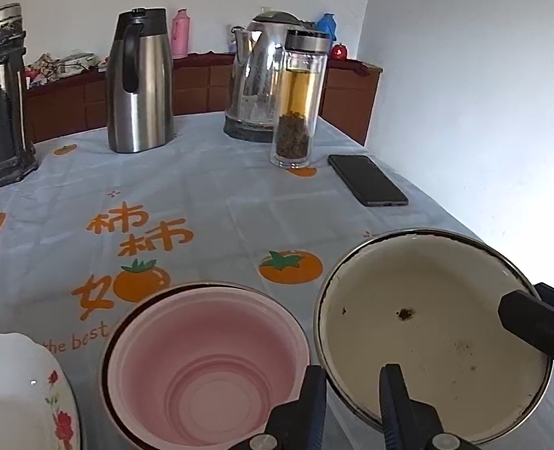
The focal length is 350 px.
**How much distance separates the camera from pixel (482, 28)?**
about 140.5 cm

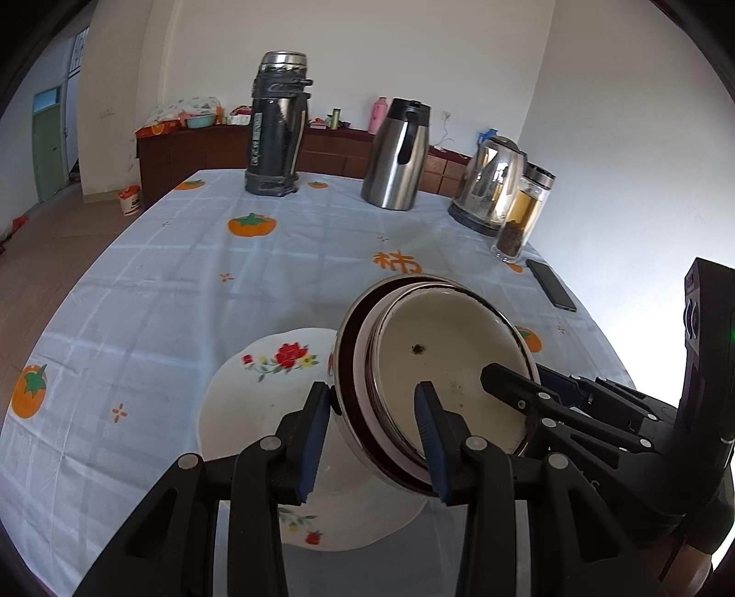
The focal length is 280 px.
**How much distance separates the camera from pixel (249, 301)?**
about 31.0 cm

